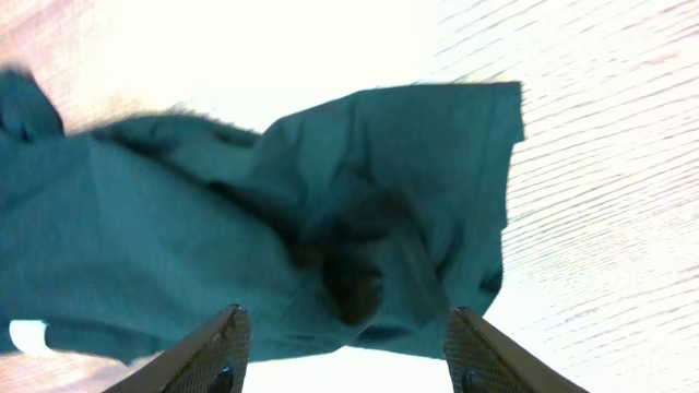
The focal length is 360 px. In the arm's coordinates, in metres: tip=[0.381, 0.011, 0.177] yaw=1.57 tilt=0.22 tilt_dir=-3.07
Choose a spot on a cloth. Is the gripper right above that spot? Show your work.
Cloth: at (327, 218)
Where the gripper would land: (351, 191)
Error right in the picture ~ -0.019 m
Error up in the picture ~ -0.023 m
Picture right, in the arm's axes = (cos(yaw), sin(yaw)) = (cos(1.57), sin(1.57)) = (0.001, 1.000)
Picture up, in the arm's axes = (-sin(yaw), cos(yaw)) = (-1.000, 0.001)
Move = error right * picture right + error up * picture up = -0.019 * (0.001, 1.000) + (-0.023) * (-1.000, 0.001) = (0.023, -0.019) m
Target = tip + move = (0.381, 0.011) + (0.023, -0.019) = (0.404, -0.008) m
Distance to move = sqrt(0.023**2 + (-0.019)**2) = 0.030 m
Lined up (within 0.02 m)? 0.030 >= 0.02, so no
